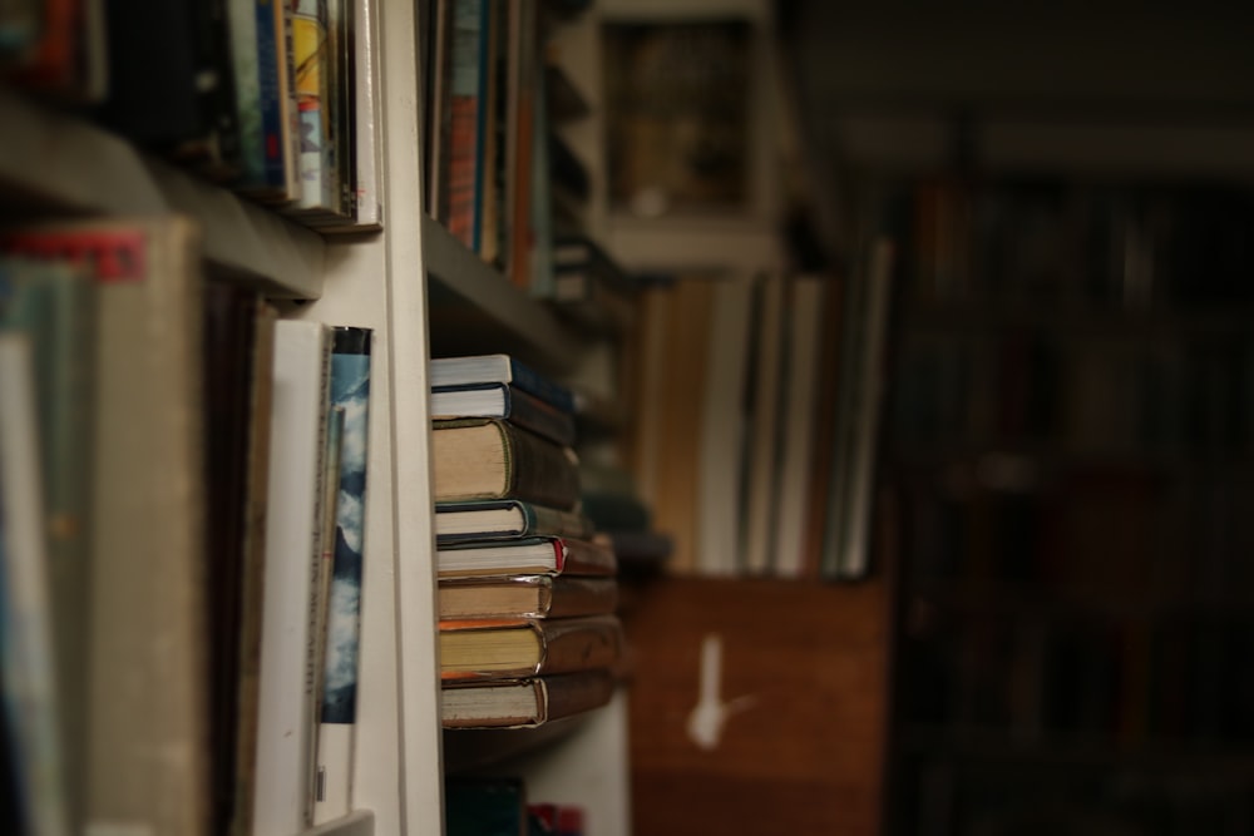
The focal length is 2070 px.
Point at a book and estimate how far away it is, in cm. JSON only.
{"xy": [344, 574], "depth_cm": 128.6}
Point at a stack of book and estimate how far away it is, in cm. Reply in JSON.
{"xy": [516, 550], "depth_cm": 139.5}
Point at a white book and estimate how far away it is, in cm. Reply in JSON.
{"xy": [722, 430], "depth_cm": 211.9}
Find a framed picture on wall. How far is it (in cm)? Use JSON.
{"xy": [677, 114], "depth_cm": 253.1}
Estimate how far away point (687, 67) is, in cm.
250.6
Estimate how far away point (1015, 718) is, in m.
3.51
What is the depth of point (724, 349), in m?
2.13
